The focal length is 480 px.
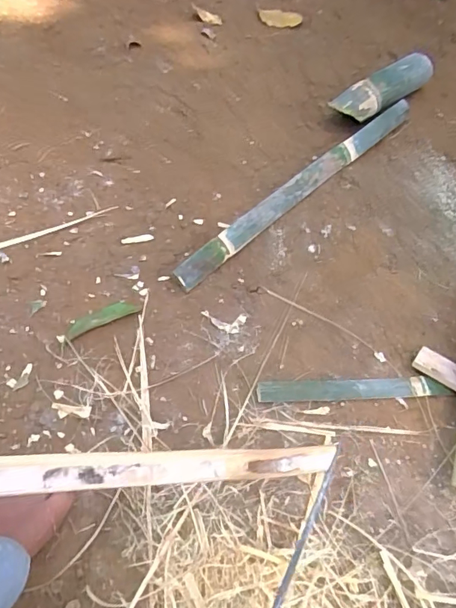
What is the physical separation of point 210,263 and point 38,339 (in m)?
0.285

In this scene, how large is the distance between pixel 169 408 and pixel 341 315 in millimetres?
297

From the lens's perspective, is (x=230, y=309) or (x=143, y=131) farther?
(x=143, y=131)

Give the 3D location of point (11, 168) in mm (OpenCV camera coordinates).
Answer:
(-438, -273, 971)

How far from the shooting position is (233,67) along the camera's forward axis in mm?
1198

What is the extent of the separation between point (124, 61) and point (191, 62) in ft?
0.581

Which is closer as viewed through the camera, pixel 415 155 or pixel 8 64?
pixel 415 155

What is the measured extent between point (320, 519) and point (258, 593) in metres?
0.101

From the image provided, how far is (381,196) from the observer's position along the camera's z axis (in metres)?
0.902

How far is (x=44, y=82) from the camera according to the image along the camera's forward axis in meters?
1.175

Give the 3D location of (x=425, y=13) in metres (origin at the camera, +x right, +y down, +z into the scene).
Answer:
(0.559, -0.821, 1.357)

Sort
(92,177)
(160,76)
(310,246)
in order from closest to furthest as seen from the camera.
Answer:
(310,246)
(92,177)
(160,76)

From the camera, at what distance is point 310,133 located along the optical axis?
1.038 metres

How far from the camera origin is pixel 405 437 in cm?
61.7

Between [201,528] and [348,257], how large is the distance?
0.487 metres

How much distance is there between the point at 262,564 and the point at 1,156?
90.2cm

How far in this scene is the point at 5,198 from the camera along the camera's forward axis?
90.3 cm

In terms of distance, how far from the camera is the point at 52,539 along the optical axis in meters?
0.544

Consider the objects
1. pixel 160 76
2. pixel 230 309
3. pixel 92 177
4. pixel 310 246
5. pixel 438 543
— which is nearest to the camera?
pixel 438 543

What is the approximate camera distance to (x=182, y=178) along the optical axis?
0.938 meters

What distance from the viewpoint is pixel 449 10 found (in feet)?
4.500

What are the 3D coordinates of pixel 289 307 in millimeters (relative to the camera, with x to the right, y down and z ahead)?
(95, 6, 737)

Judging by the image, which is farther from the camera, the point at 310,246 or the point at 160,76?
the point at 160,76
